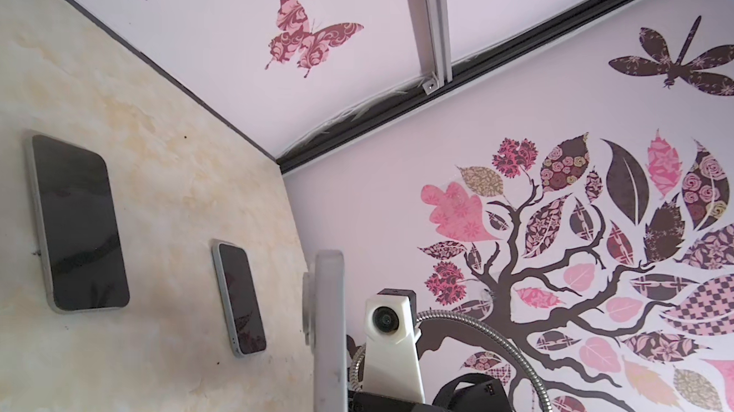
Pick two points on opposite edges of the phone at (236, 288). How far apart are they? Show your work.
True span ≈ 14.7 cm
Edge pixels: (226, 242), (250, 353)
Span in pixels = sqrt((250 - 226)^2 + (353 - 242)^2) = 114 px
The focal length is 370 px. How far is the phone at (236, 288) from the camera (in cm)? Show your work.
Distance from the camera = focal length * true span / span in pixels = 370 * 14.7 / 114 = 47.7 cm
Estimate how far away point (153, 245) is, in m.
0.410
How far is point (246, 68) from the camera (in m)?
0.669
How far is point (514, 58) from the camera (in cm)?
80.7
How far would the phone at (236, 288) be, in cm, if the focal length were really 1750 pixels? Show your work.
Distance from the camera = focal length * true span / span in pixels = 1750 * 14.7 / 114 = 225.7 cm
